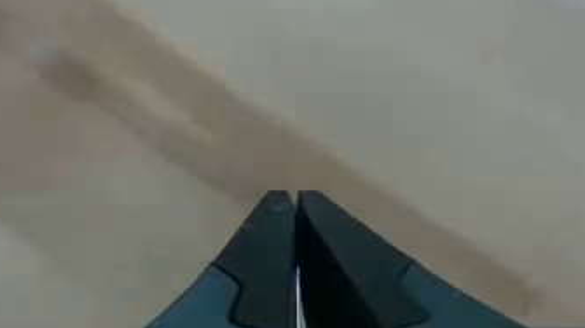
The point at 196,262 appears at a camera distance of 130 millimetres.
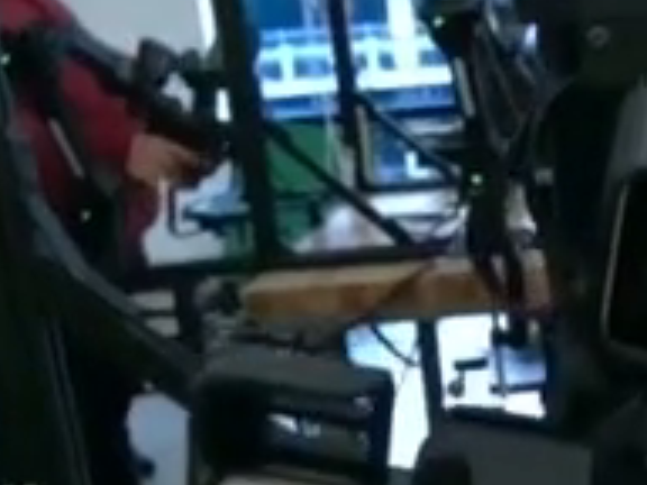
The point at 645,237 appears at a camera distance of 187 millimetres.
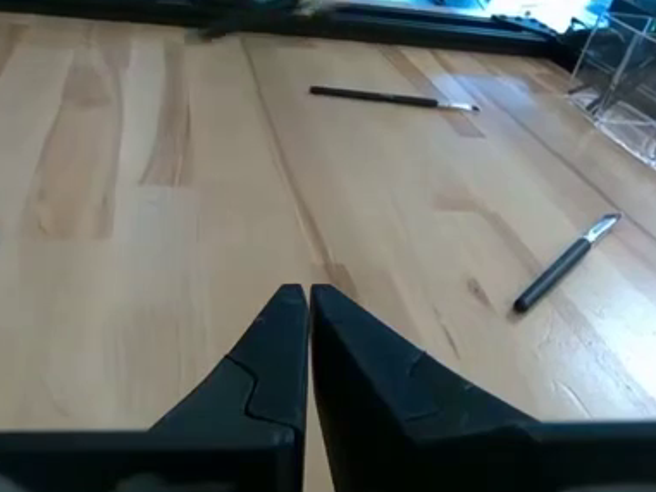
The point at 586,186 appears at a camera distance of 394 millimetres.
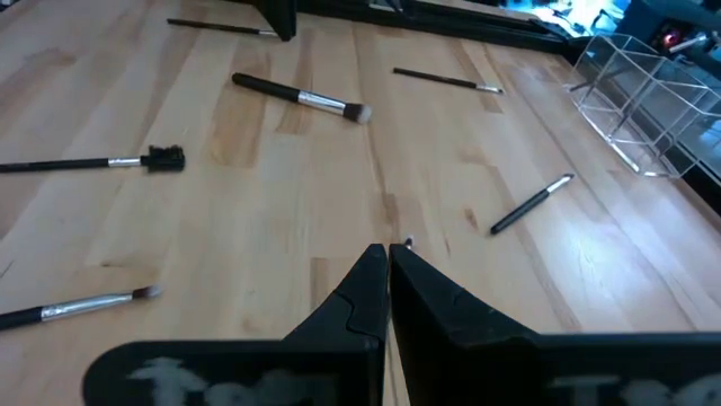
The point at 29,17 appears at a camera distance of 374 millimetres.
